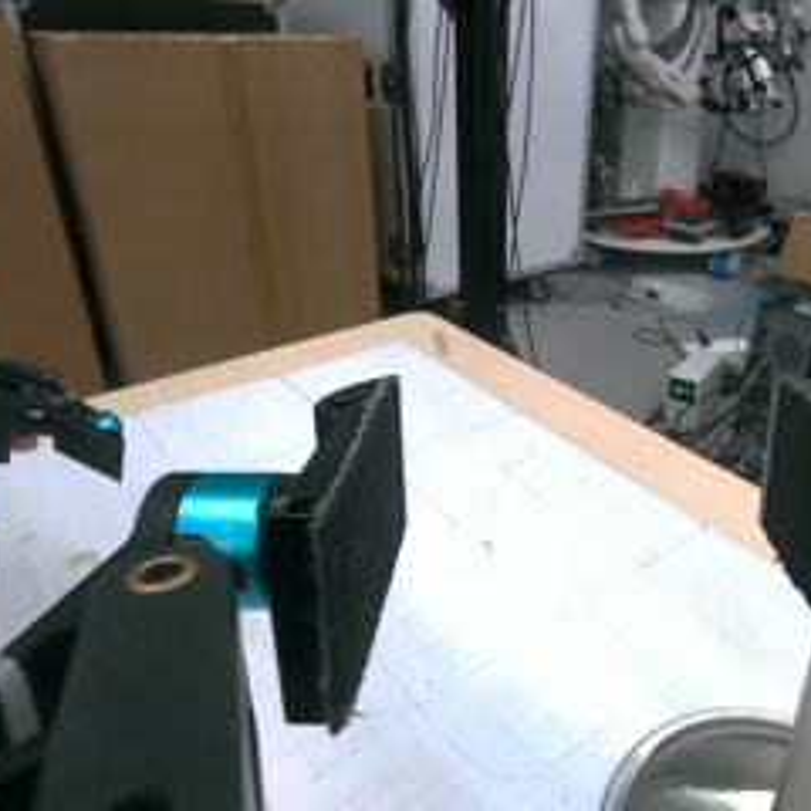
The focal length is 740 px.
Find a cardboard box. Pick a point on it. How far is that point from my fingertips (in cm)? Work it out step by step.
Where the fingertips would meet: pixel (568, 447), depth ≈ 11.2 cm
Cardboard box: pixel (214, 143), depth ≈ 177.2 cm
Ahead = object depth − fingertip depth = 177.2 − 11.2 = 166.0 cm
Right of the fingertips ≈ -72.4 cm
Down from the fingertips ≈ -63.8 cm
Straight-line distance = √(ahead² + right² + down²) = √(166.0² + (-72.4)² + (-63.8)²) = 192.0 cm
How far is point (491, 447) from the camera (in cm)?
58.5
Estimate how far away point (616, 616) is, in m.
0.42
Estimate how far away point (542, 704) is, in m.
0.37
